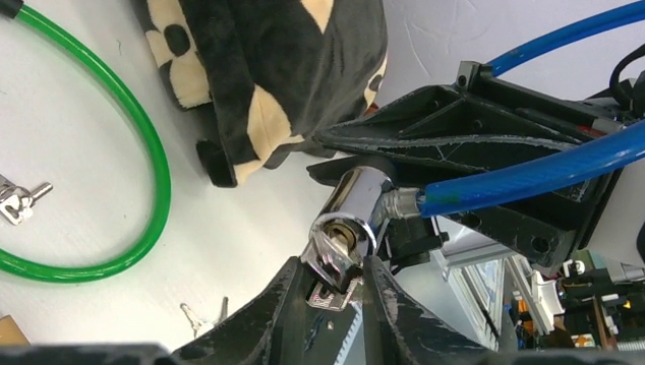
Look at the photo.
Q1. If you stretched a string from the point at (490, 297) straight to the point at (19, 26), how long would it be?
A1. 43.2 in

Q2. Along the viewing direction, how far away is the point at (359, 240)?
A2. 5.7 in

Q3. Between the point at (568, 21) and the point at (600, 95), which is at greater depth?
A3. the point at (568, 21)

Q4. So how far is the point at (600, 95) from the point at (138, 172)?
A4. 14.9 in

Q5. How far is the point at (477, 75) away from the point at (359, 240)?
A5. 5.4 in

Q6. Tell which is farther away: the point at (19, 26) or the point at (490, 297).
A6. the point at (490, 297)

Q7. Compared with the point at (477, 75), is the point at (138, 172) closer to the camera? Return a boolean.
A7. false

